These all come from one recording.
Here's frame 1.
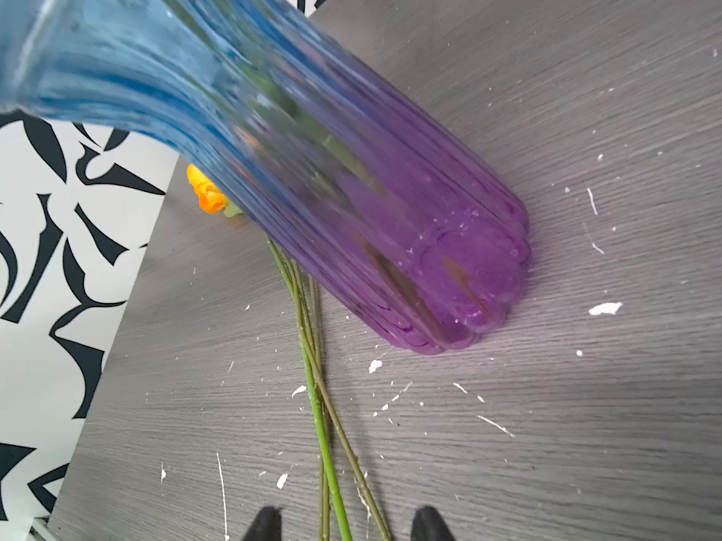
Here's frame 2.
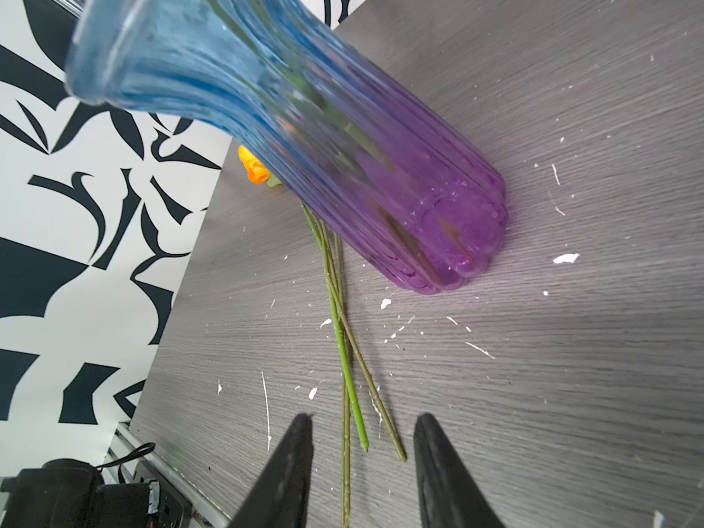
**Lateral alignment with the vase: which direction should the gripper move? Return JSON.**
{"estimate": "left"}

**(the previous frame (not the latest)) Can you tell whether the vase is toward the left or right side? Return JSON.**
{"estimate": "left"}

